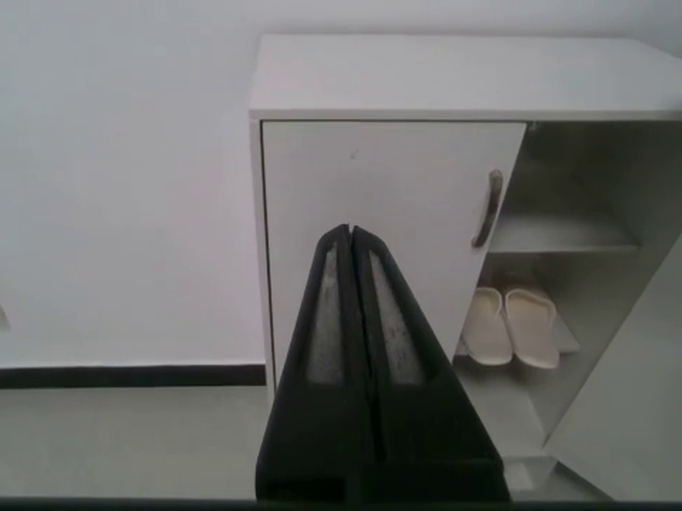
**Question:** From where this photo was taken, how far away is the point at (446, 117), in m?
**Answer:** Its depth is about 0.422 meters.

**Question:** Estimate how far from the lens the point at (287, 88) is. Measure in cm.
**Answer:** It's roughly 43.1 centimeters from the lens.

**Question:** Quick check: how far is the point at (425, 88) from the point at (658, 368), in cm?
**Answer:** 51.8 centimeters

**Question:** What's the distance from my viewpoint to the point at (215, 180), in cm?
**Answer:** It's about 75.0 centimeters away.

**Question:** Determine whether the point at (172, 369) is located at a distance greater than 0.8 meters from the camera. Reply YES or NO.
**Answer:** YES.

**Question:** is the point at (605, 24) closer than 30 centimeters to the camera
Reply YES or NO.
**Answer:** NO.

